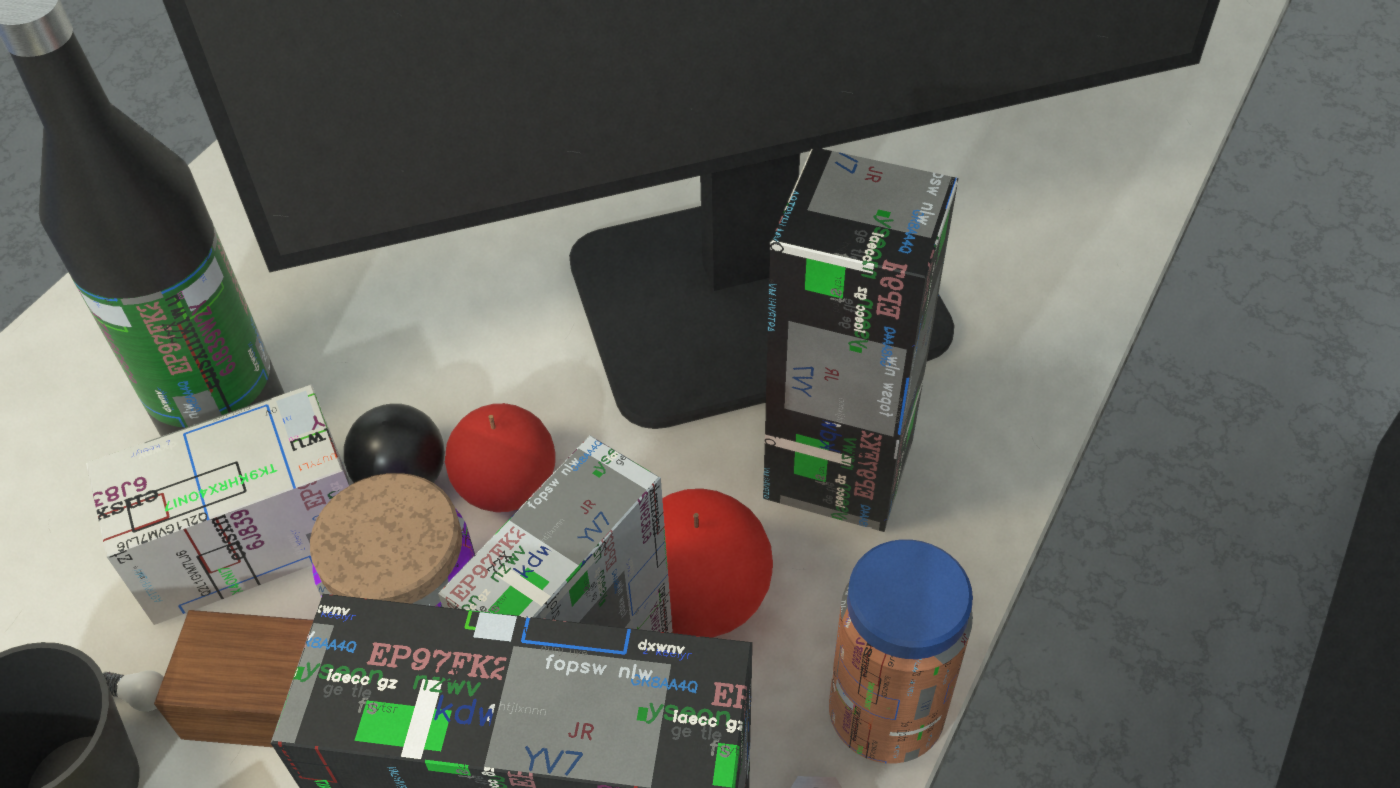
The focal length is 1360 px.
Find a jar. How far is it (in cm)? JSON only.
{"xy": [899, 649], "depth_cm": 59.5}
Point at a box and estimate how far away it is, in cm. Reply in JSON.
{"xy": [217, 503], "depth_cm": 70.8}
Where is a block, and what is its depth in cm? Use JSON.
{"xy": [231, 676], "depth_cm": 67.8}
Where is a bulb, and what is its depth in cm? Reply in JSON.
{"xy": [136, 688], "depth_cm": 70.2}
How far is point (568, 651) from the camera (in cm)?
50.0
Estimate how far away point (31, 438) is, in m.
0.828
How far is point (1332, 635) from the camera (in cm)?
138.6
